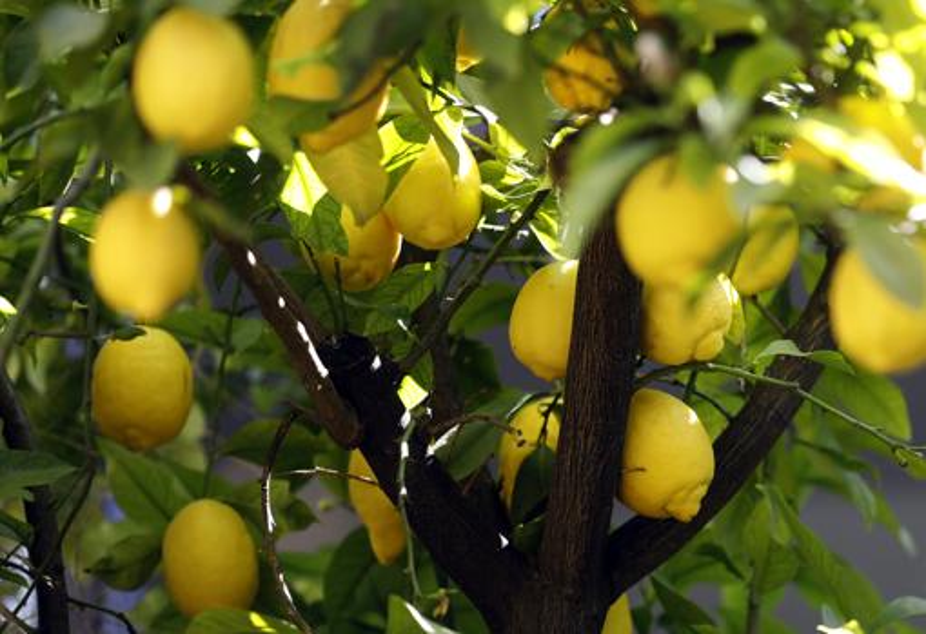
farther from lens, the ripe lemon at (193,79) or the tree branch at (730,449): tree branch
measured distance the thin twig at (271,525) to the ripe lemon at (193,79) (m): 0.59
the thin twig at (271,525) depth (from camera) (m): 1.84
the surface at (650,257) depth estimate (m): 1.31
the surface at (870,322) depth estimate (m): 1.29
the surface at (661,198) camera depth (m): 1.30
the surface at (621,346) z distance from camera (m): 1.78
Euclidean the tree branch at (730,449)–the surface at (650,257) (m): 0.66
